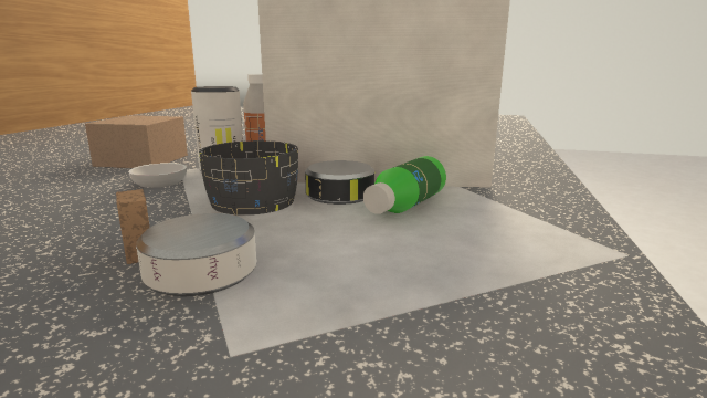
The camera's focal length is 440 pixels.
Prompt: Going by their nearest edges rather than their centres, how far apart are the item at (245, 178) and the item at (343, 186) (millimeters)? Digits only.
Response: 10

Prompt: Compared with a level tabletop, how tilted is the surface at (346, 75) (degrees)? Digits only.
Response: 90

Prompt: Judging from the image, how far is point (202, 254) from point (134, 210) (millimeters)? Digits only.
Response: 91

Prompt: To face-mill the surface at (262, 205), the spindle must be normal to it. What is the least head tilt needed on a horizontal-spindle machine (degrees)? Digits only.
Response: 13

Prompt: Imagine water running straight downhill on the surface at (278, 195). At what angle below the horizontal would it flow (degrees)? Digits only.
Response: 80

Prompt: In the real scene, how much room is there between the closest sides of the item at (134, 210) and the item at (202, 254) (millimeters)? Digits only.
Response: 9

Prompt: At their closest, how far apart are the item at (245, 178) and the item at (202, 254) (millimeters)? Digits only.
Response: 83

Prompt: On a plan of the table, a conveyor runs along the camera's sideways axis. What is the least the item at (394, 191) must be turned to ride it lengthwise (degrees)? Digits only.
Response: 55

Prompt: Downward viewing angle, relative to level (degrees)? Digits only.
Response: 17

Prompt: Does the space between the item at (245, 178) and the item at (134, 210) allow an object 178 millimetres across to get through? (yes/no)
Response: No.

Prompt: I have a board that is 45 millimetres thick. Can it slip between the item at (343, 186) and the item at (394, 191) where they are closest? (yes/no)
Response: No.

